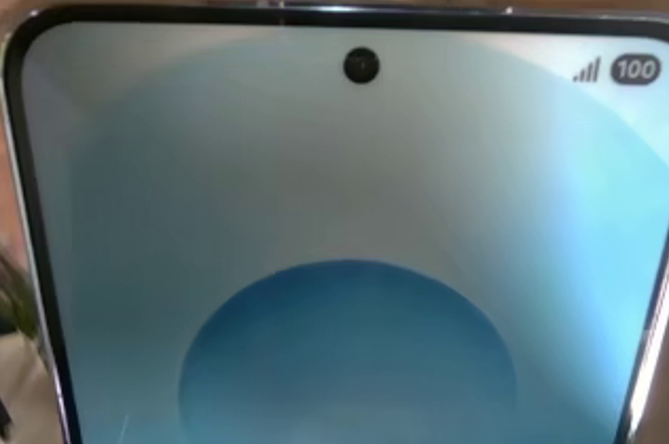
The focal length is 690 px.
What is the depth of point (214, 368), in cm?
8.1
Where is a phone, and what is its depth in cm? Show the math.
Pixel: (358, 197)
Endpoints: (43, 317), (665, 317)
Span in pixels = 665 - 43 = 622 px
True span ≈ 7.1 cm
Distance from the camera = focal length * true span / span in pixels = 690 * 7.1 / 622 = 7.9 cm
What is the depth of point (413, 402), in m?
0.083
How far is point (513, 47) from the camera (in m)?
0.066
